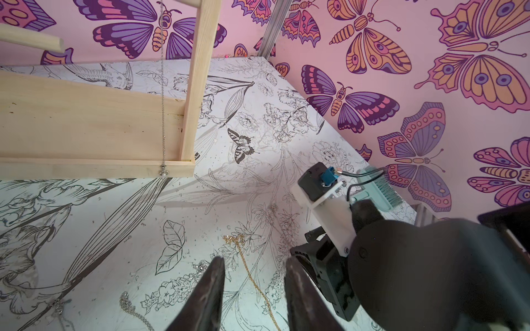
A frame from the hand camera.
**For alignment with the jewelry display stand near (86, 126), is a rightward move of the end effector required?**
No

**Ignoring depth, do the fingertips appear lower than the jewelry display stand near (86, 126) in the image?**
Yes

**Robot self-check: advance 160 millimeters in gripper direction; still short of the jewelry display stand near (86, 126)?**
Yes

